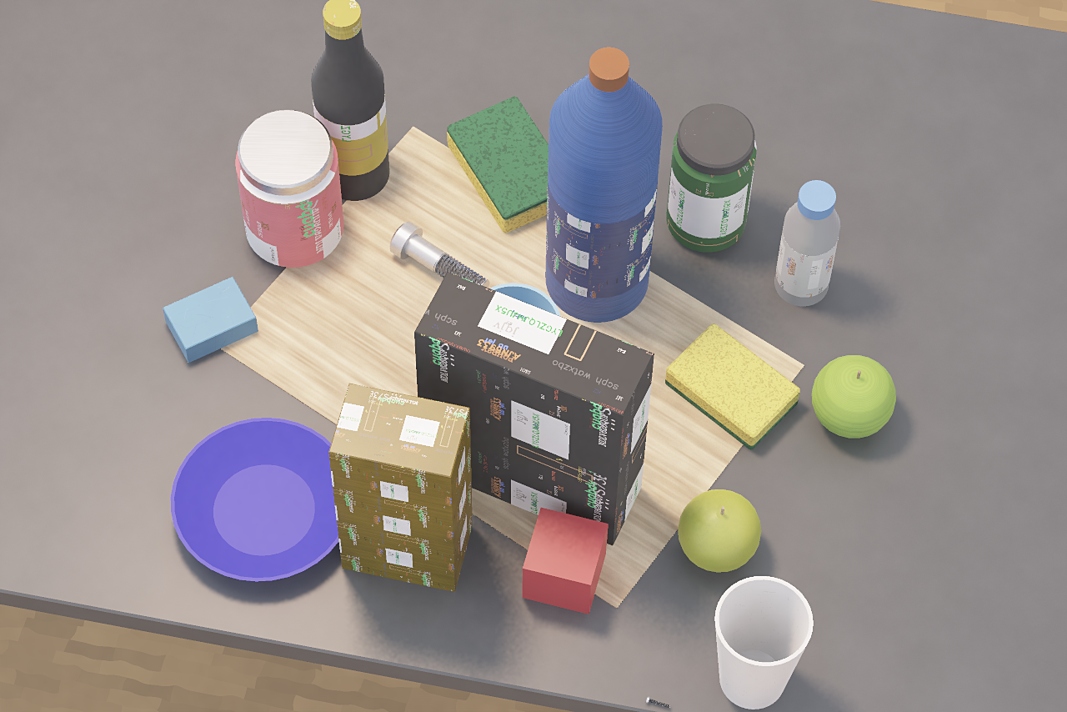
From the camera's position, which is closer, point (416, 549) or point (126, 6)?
point (416, 549)

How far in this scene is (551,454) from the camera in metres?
2.145

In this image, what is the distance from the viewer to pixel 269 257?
2.347 meters

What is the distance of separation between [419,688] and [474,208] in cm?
68.4

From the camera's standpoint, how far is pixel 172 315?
2.308 meters

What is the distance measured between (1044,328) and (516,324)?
51.4 cm

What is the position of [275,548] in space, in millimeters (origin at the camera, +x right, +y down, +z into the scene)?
(-207, 154, 2227)

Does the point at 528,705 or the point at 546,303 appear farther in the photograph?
the point at 528,705

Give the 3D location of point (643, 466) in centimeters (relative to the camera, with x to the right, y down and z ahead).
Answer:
(9.0, 9.0, 227.0)

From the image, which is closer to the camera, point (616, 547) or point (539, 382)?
point (539, 382)

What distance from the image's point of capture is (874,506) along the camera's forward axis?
2.255 metres

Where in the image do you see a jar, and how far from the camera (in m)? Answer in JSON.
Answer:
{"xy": [289, 188], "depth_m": 2.254}

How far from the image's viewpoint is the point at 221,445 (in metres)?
2.256

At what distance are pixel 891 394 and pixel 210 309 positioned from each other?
0.566m

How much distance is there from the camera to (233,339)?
7.608ft

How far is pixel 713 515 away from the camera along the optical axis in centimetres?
218.2

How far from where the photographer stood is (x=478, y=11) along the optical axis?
2497mm

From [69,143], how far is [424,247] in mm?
336
